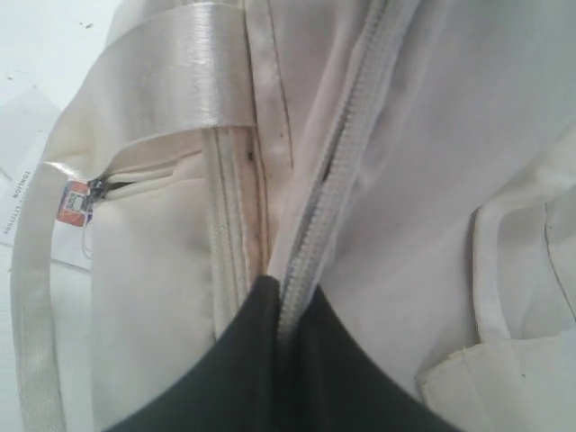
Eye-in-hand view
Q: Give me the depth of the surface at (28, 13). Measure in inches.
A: 11.0 in.
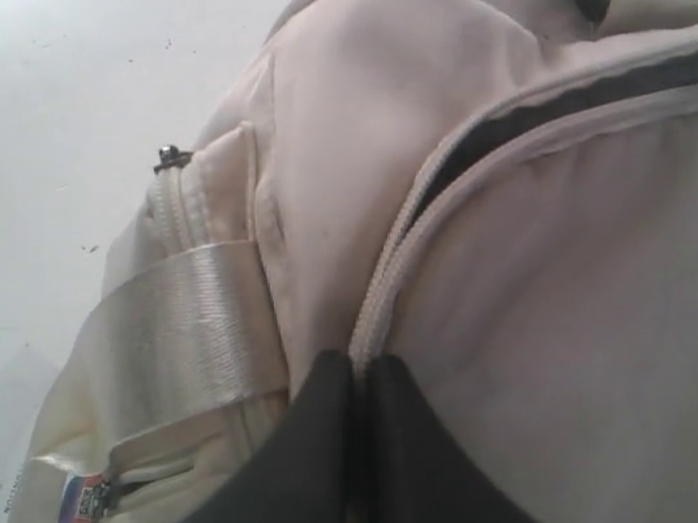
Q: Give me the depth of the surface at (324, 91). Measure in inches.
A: 6.0 in.
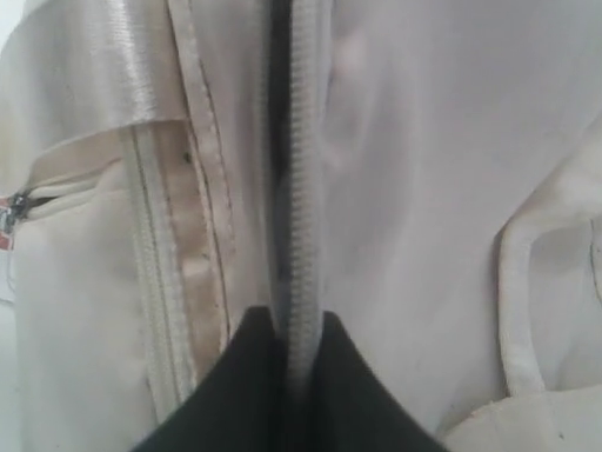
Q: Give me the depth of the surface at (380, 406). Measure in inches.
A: 3.3 in.
